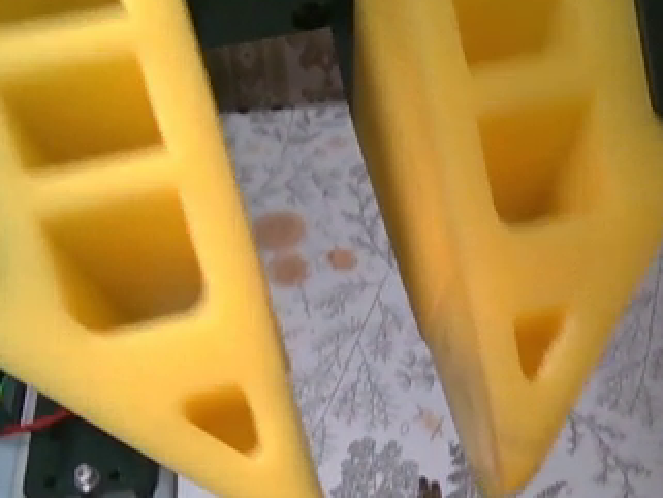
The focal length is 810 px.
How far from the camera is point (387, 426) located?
47.9 cm

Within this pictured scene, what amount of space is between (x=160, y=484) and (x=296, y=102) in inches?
16.59

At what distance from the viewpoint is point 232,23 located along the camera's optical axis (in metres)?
0.123

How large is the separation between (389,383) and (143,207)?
44.4 cm

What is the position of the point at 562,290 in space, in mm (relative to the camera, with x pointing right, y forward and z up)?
(20, 67, -3)

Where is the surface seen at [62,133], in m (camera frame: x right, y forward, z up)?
(-0.022, 0.071, 0.009)

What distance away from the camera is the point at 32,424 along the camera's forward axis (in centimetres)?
47.7

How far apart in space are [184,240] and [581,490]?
1.390ft

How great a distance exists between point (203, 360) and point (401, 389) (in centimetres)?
44.1

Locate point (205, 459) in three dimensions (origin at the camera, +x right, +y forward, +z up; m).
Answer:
(-0.010, 0.066, -0.017)

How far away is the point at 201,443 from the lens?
0.066m

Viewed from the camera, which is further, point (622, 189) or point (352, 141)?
point (352, 141)

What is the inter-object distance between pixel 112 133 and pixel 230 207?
0.048 ft

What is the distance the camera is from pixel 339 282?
0.560 meters

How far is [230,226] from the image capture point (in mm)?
66

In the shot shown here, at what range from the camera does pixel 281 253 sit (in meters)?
0.582

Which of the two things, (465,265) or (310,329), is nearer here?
(465,265)

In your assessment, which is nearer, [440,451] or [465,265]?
[465,265]

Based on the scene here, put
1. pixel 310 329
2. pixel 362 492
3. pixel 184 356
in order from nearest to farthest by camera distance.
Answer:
1. pixel 184 356
2. pixel 362 492
3. pixel 310 329

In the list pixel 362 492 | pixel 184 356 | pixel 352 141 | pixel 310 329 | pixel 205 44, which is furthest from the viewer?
pixel 352 141

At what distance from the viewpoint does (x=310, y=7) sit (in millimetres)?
124

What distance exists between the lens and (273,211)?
0.611 meters

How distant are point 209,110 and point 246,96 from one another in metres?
0.719
